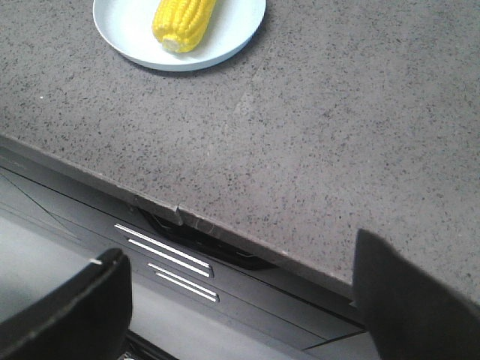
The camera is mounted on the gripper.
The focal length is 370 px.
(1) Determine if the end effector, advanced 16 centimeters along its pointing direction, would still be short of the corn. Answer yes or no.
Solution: yes
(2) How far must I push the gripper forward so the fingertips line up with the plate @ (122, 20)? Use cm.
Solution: 34.0
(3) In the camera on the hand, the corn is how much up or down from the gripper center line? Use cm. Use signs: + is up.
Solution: +8.1
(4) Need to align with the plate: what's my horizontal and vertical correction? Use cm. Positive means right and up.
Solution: [-13.1, +8.2]
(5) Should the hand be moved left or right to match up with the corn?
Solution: left
